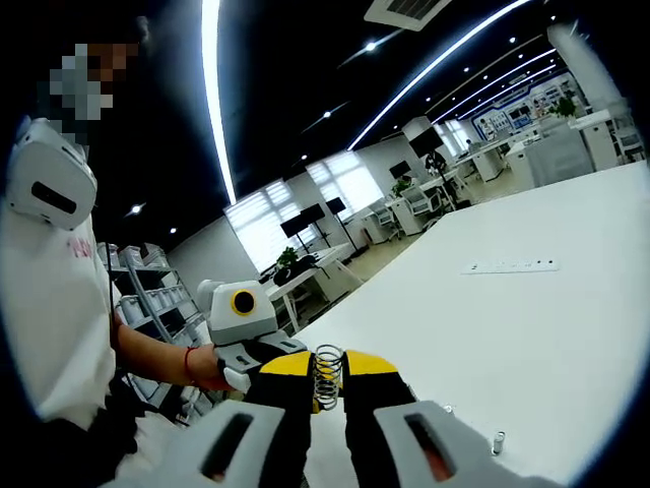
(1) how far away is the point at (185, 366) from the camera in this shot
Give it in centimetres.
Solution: Approximately 22.1 cm.
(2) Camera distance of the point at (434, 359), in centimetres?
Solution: I'd say 32.2 cm.
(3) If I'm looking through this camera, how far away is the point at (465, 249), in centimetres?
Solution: Approximately 62.0 cm.
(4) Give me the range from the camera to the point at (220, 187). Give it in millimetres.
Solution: Estimated at 3827 mm.
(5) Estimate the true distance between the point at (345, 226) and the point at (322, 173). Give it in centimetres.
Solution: Straight line: 149.5 cm.
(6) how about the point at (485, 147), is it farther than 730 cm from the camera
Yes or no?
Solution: No
